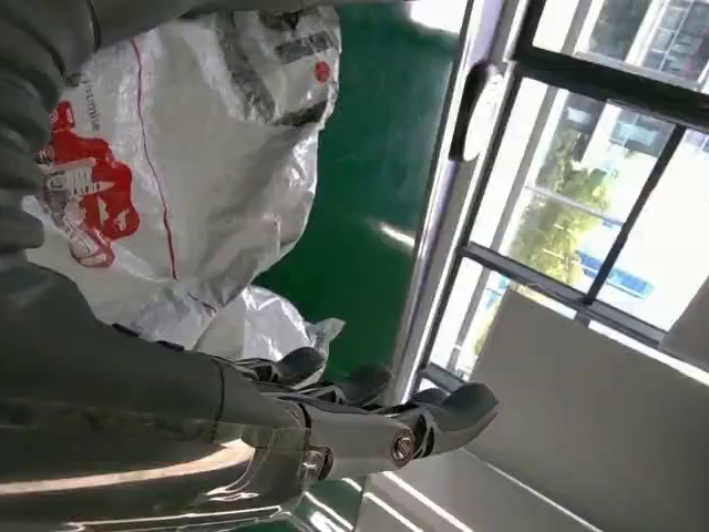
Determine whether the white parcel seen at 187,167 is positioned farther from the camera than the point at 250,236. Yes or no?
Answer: no
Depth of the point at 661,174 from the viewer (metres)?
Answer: 3.198 metres
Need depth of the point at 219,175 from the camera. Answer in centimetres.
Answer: 49.0 centimetres
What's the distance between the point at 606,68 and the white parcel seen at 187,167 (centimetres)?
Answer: 345.1 centimetres
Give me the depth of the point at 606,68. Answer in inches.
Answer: 122.6 inches
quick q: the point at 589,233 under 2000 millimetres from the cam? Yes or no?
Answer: no
